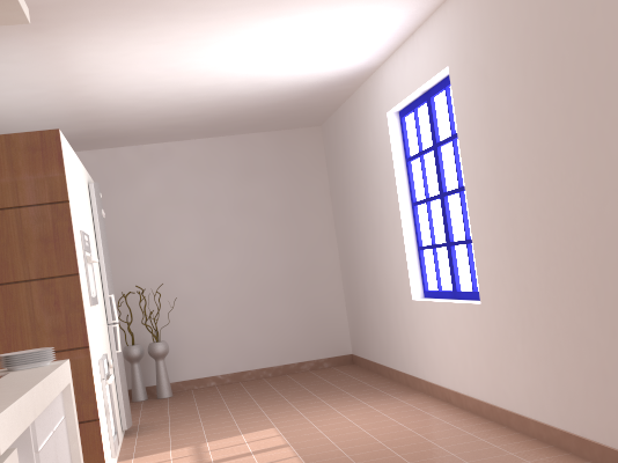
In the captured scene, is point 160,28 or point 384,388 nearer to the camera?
point 160,28

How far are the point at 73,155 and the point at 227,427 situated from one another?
2.24 meters

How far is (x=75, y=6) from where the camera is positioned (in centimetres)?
522

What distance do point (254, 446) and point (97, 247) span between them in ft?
6.97

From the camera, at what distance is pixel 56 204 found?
18.8ft

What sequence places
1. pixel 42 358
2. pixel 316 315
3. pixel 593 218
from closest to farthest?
pixel 593 218 → pixel 42 358 → pixel 316 315

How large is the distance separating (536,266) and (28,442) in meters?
2.57

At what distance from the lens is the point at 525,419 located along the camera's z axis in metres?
5.46

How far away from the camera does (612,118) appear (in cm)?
400

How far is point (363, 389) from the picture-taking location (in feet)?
27.7

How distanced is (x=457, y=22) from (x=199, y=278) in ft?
17.6

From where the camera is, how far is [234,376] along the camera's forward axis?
1050 centimetres

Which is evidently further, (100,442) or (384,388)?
(384,388)

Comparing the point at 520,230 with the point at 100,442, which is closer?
the point at 520,230

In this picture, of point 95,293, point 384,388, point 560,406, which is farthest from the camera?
point 384,388

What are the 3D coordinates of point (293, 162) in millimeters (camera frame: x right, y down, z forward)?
(-155, -711, 10702)

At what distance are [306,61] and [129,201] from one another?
3737 mm

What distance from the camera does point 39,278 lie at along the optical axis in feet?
18.7

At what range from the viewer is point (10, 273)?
568 centimetres

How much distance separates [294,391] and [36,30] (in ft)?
14.4

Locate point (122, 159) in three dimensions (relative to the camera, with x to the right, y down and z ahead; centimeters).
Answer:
(-185, -72, 1047)

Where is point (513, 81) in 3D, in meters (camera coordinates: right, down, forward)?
(1.01, -0.75, 5.05)

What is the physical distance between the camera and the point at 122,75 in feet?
23.0
